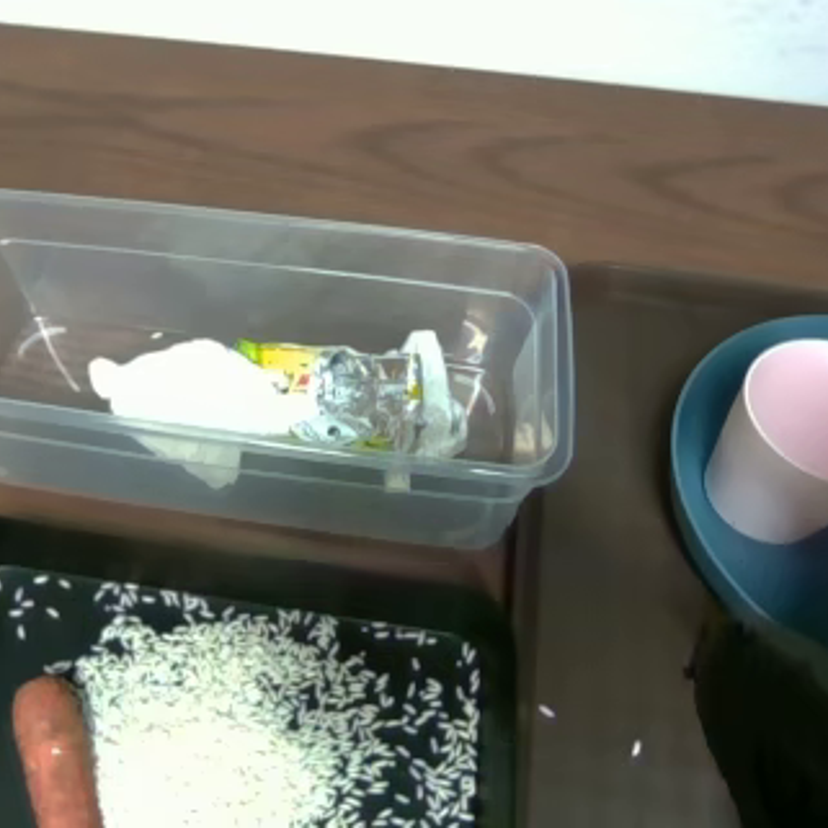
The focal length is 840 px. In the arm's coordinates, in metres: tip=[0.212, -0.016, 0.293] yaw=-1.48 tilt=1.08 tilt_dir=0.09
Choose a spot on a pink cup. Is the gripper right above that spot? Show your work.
Pink cup: at (824, 439)
Going straight down, the gripper lands: below the picture
Gap right in the picture ≈ 0.232 m
Gap up in the picture ≈ 0.159 m
Picture right, in the arm's axes = (cos(yaw), sin(yaw)) = (cos(-1.48), sin(-1.48)) = (0.091, -0.996)
Picture up, in the arm's axes = (-sin(yaw), cos(yaw)) = (0.996, 0.091)
Move = gap right * picture right + gap up * picture up = 0.232 * (0.091, -0.996) + 0.159 * (0.996, 0.091) = (0.179, -0.217) m
Goal = tip + move = (0.212, -0.016) + (0.179, -0.217) = (0.391, -0.233) m
Length of the move = sqrt(0.179^2 + (-0.217)^2) = 0.281 m
Lined up (within 0.02 m)? 0.281 >= 0.02, so no
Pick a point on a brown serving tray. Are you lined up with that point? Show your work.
Brown serving tray: at (612, 599)
Going straight down, the gripper lands: below the picture
Gap right in the picture ≈ 0.155 m
Gap up in the picture ≈ 0.116 m
Picture right, in the arm's axes = (cos(yaw), sin(yaw)) = (cos(-1.48), sin(-1.48)) = (0.091, -0.996)
Picture up, in the arm's axes = (-sin(yaw), cos(yaw)) = (0.996, 0.091)
Move = gap right * picture right + gap up * picture up = 0.155 * (0.091, -0.996) + 0.116 * (0.996, 0.091) = (0.130, -0.144) m
Goal = tip + move = (0.212, -0.016) + (0.130, -0.144) = (0.342, -0.160) m
Length of the move = sqrt(0.130^2 + (-0.144)^2) = 0.194 m
Lined up (within 0.02 m)? 0.194 >= 0.02, so no
